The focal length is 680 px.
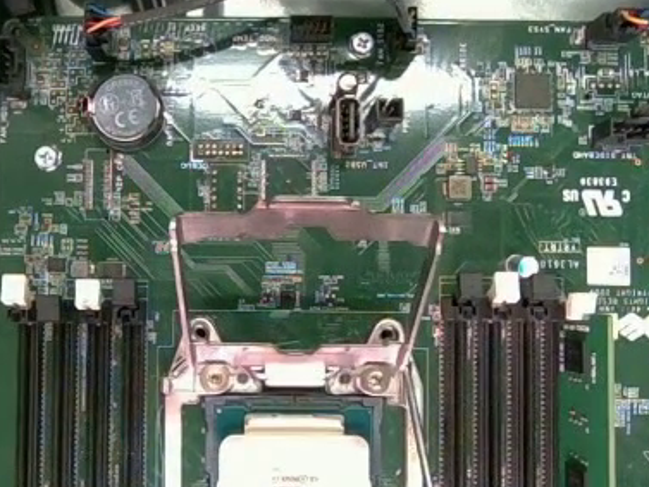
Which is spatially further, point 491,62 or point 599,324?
point 491,62

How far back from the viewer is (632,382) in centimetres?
21.1

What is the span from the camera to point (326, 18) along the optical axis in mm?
206

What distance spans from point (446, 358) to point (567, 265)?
0.05 m

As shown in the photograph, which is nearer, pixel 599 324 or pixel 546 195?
pixel 599 324

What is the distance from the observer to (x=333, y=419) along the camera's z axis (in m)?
0.19

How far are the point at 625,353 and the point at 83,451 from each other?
16.4 cm

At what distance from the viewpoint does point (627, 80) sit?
0.715ft

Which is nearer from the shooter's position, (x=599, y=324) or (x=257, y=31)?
(x=599, y=324)

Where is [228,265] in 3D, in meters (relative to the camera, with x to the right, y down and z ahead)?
(-0.029, 0.007, 0.202)

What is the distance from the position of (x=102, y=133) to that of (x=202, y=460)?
10.0 cm

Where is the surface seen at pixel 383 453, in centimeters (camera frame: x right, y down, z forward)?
(1.7, 6.1, 19.9)

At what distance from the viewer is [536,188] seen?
0.697ft

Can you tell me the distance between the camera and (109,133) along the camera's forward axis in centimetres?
19.5

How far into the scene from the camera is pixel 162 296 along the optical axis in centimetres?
19.9

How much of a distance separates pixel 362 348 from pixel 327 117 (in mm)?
70

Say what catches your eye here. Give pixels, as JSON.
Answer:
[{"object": "cpu cover", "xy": [302, 226]}]

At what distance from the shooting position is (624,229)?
0.702 ft
